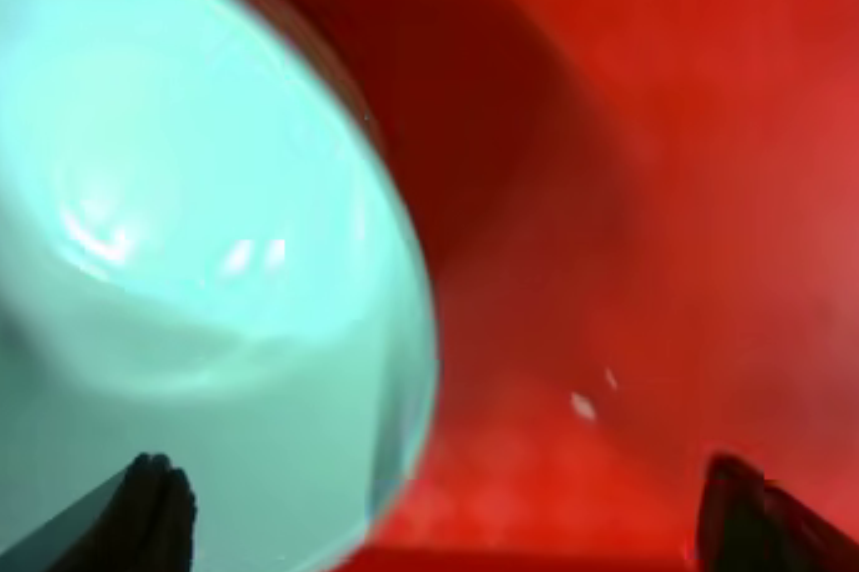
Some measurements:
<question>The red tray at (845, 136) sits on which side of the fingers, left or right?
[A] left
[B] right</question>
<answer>B</answer>
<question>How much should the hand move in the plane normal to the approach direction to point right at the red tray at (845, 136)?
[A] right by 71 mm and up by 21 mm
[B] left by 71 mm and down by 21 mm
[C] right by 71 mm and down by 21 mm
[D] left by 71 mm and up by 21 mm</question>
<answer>A</answer>
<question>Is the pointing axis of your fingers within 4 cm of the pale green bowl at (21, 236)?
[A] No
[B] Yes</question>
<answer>A</answer>
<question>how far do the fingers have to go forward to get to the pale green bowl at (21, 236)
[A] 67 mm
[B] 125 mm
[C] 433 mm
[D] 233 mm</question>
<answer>A</answer>
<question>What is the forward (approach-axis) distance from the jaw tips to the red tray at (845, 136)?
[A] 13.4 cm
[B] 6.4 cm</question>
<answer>B</answer>
